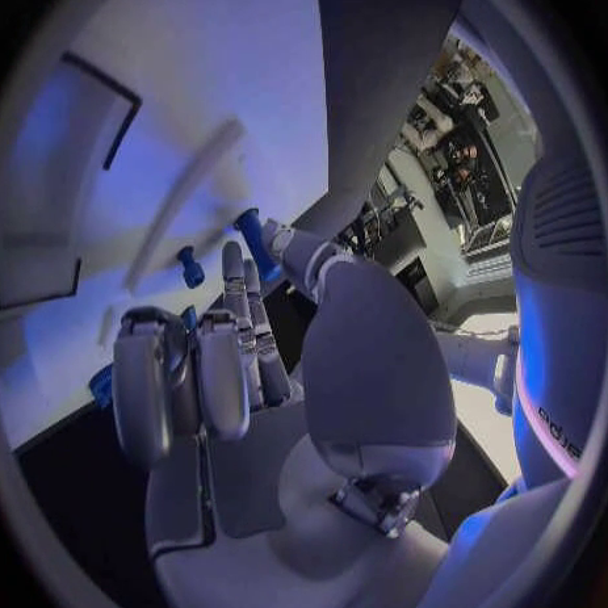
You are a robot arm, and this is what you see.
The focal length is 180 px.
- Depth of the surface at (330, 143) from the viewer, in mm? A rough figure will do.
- 127 mm
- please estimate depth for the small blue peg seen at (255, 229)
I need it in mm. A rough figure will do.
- 116 mm
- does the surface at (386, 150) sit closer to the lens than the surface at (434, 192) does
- yes
